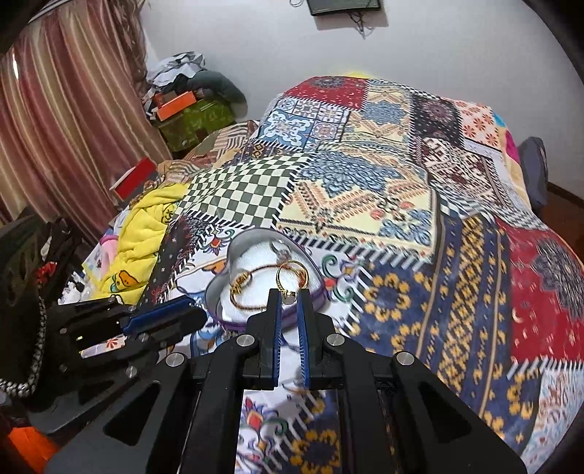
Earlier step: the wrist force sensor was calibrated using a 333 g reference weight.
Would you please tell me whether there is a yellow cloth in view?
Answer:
Yes, there is.
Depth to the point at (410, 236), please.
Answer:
18.3 cm.
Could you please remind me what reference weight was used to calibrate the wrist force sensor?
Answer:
The reference weight used was 333 g.
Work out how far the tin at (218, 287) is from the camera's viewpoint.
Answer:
19.1 cm.
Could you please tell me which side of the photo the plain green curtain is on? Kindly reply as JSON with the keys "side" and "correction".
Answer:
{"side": "left", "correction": "The curtain is not plain green; it is reddish-brown with stripes."}
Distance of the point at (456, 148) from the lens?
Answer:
38.4 cm.
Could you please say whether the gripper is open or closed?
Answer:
The gripper is slightly open, with a narrow gap between its fingers.
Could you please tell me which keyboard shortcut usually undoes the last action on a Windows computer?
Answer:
Ctrl+Z
